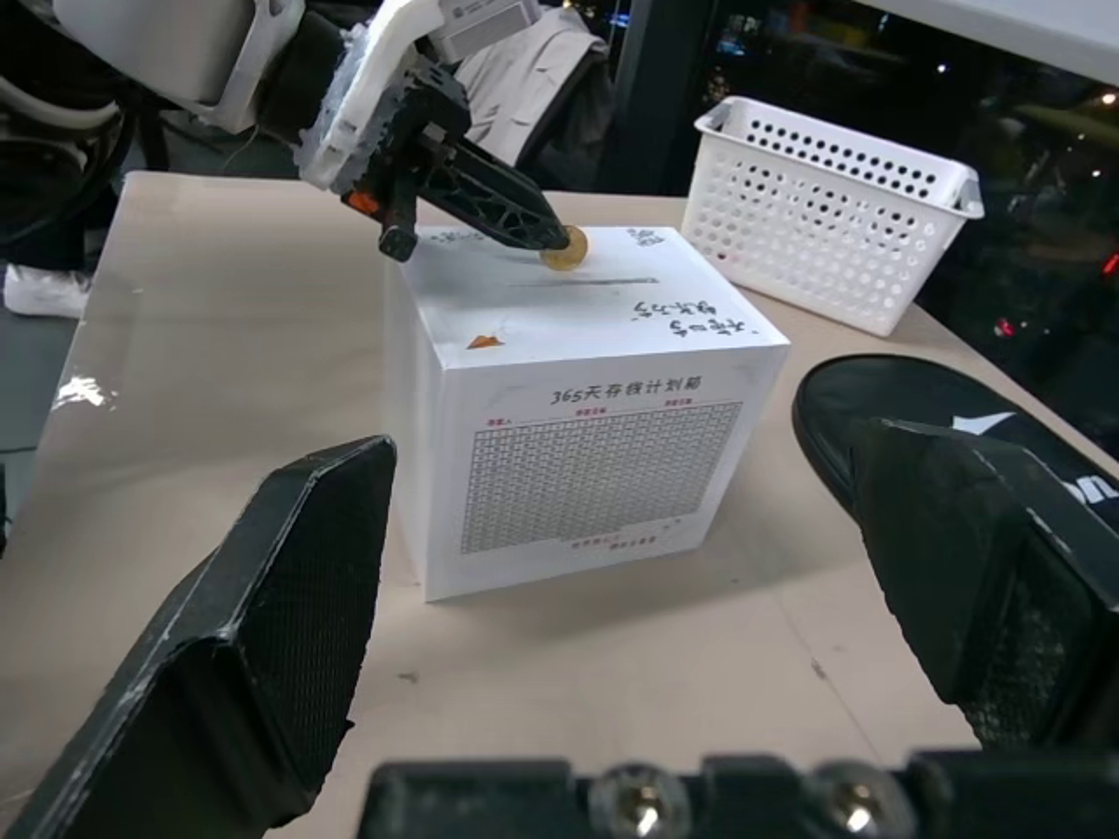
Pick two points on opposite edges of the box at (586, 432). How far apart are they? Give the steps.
True size ~ 15.7 cm
Edges: (585, 263), (588, 569)
Size in the image = sqrt((588 - 585)**2 + (569 - 263)**2) = 306 px
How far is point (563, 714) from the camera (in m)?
0.314
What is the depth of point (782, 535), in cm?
41.7
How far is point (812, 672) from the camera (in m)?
0.352
